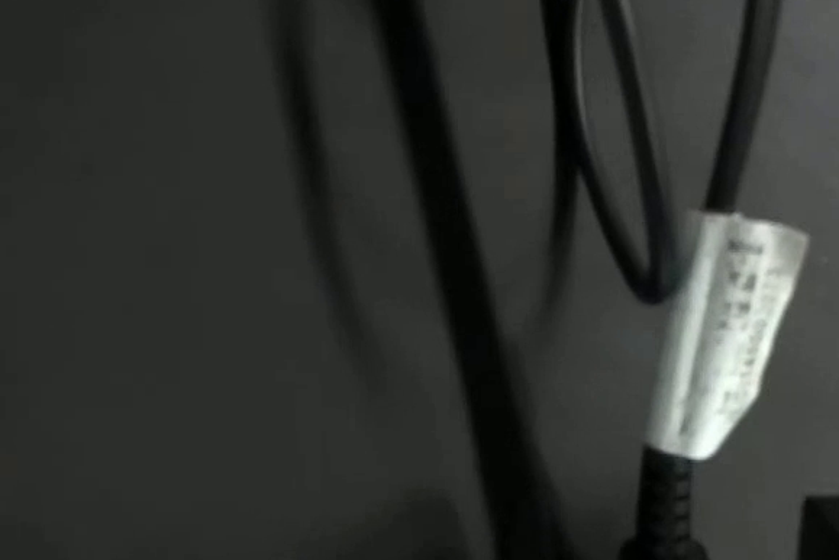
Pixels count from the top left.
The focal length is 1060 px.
Operator: Width across the white tag, please. (Unit: centimetres)
Robot: 1.4 cm
Operator: Whats the length of the white tag
(Unit: centimetres)
Robot: 3.5 cm
Operator: What's the z-distance of the white tag from the camera (centimetres)?
Robot: 14.6 cm
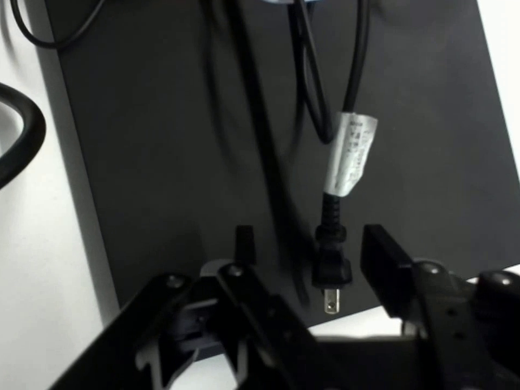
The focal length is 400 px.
Operator: What's the z-distance of the white tag from the camera (centimetres)?
Robot: 16.4 cm
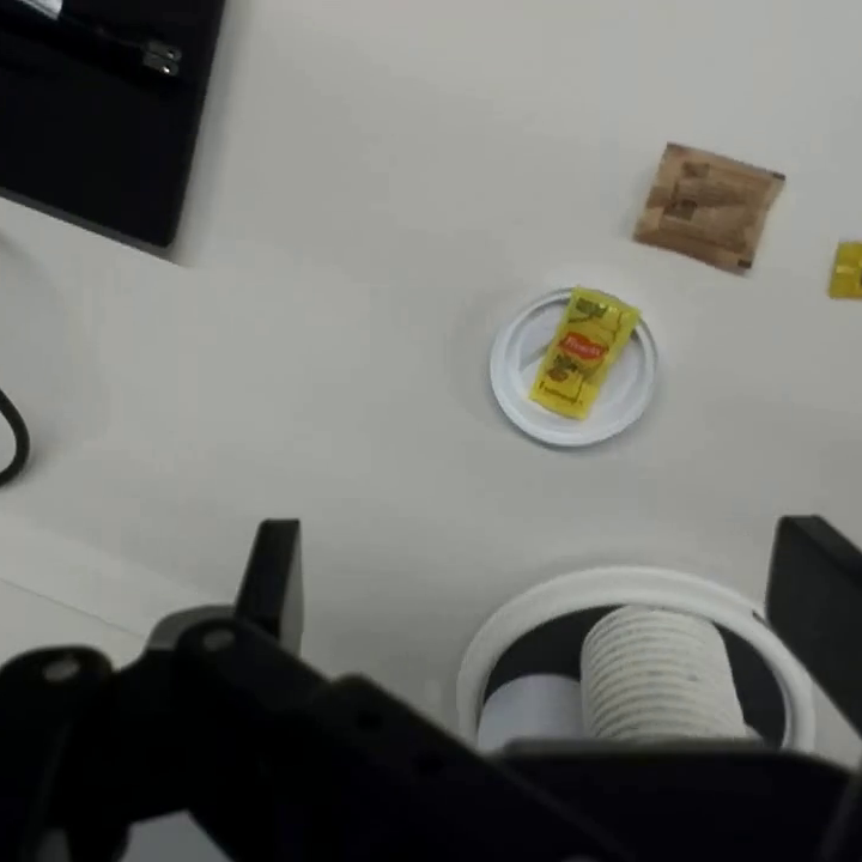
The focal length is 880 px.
Operator: What's the z-distance of the brown packet from the camera (centimetres)?
Robot: 44.4 cm
